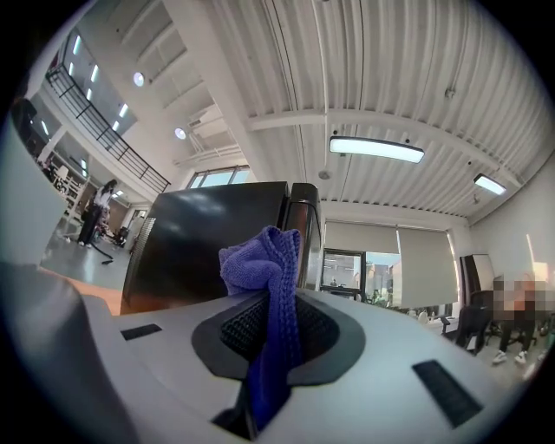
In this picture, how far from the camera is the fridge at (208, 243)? Roughly 15.5cm.
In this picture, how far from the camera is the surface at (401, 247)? Roughly 247.2cm.
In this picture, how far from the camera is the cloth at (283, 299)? Roughly 8.6cm.
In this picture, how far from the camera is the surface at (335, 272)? Roughly 267.5cm.
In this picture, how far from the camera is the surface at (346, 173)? Roughly 208.5cm.
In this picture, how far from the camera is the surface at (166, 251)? Roughly 17.0cm.
